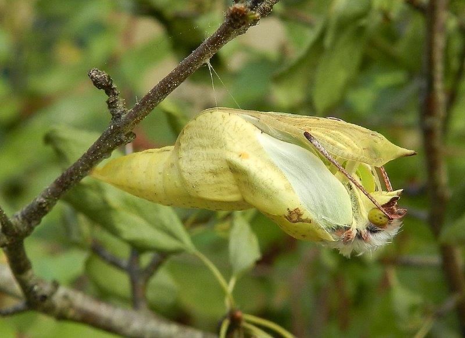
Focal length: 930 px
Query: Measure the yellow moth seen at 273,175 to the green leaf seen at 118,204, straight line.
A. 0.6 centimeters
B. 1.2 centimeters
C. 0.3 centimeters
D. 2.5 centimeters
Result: D
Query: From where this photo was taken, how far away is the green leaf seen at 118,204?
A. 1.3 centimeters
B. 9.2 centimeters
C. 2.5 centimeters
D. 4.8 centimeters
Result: B
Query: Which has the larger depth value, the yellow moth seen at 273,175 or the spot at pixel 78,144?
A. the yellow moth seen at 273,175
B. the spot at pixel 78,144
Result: B
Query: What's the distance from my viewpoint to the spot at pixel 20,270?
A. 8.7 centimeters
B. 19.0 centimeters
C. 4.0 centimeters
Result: A
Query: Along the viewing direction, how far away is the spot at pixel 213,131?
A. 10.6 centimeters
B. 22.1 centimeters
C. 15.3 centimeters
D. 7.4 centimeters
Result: D
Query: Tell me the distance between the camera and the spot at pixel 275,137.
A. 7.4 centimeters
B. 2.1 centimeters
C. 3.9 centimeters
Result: A
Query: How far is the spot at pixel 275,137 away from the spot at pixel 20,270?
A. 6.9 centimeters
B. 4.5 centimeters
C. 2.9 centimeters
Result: C
